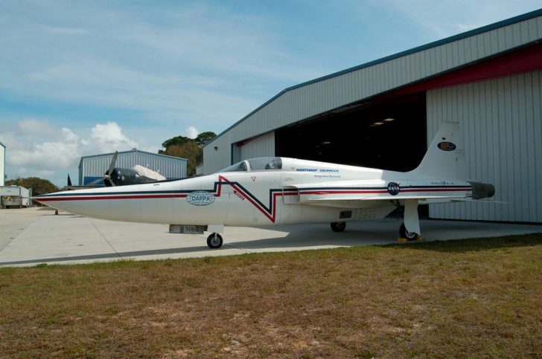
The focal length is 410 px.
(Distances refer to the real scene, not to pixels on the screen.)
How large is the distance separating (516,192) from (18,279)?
14807mm

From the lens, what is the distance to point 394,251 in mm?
8789

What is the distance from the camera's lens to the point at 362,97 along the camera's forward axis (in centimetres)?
1747

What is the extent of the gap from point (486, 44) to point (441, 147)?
3721 millimetres

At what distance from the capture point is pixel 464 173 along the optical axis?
43.4ft

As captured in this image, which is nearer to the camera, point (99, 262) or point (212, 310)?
point (212, 310)

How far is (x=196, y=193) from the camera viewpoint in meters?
9.69

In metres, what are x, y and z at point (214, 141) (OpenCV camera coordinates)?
(-5.07, -3.38, 36.28)

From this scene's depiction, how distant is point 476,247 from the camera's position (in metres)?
8.93

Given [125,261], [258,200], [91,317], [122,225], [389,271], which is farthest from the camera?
[122,225]

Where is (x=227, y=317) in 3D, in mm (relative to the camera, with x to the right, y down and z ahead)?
(-496, 1569, 4641)

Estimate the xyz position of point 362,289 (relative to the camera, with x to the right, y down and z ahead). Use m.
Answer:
(1.26, 1.52, 5.64)

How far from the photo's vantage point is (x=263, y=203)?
34.1ft

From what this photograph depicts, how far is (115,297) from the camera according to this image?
5.43 metres

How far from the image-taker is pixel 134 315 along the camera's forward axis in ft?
15.5

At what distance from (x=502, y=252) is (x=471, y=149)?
8.08m

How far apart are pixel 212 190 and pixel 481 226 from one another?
9.80 m

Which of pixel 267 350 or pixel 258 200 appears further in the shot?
pixel 258 200

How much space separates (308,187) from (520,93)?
29.5ft

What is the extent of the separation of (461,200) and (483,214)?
3618 mm

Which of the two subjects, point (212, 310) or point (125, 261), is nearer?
point (212, 310)

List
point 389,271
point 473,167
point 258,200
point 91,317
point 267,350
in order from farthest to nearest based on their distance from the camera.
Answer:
point 473,167, point 258,200, point 389,271, point 91,317, point 267,350

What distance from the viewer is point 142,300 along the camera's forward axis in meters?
5.30
